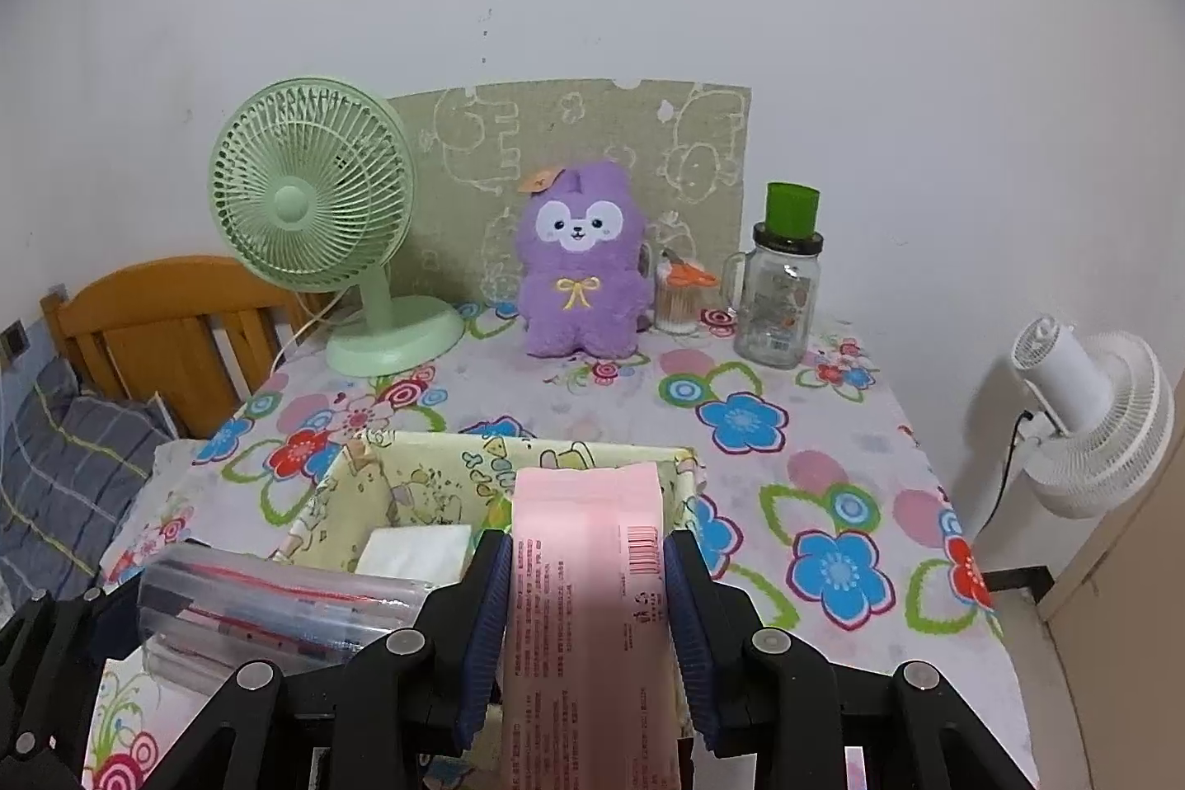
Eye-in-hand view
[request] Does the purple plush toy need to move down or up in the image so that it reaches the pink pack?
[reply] down
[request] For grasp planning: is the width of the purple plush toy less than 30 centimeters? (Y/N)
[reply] Y
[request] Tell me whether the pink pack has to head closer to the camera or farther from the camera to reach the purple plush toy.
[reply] farther
